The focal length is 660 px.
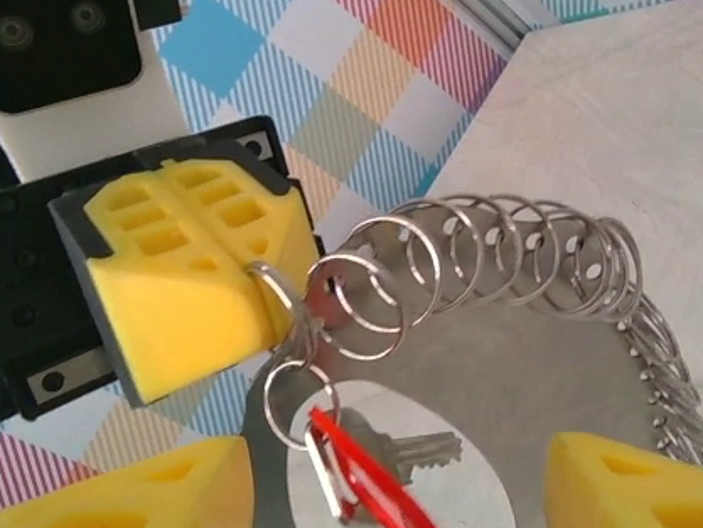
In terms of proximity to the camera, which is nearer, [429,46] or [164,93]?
[164,93]

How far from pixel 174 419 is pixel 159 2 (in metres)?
0.69

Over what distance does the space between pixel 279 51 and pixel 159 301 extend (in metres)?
0.68

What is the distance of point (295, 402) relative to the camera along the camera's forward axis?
0.15 m

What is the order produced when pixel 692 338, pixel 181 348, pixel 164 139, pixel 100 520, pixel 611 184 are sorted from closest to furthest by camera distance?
pixel 100 520
pixel 181 348
pixel 164 139
pixel 692 338
pixel 611 184

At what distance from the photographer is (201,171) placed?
0.569ft

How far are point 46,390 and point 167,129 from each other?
3.29 inches

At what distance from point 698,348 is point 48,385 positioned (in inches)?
13.58

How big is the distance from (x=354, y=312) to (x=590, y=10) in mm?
689

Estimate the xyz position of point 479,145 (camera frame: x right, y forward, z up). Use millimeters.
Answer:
(146, 741, 134)

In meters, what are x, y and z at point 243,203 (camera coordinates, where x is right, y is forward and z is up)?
(-0.025, 0.158, 0.015)

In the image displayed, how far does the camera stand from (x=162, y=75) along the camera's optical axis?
193 millimetres

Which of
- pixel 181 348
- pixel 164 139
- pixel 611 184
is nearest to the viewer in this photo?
pixel 181 348

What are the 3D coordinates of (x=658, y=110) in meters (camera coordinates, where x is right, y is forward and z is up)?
(0.249, 0.516, 0.124)

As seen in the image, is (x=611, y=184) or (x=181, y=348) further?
(x=611, y=184)

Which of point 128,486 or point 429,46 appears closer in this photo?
point 128,486

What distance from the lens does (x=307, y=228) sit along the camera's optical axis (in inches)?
6.11

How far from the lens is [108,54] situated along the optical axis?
0.18 metres

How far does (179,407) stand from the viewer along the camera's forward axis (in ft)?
2.65

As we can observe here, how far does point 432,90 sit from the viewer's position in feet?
2.75

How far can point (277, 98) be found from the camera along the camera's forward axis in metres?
0.77

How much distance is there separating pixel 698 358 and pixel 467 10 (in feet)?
1.92

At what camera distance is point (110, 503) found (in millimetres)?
76
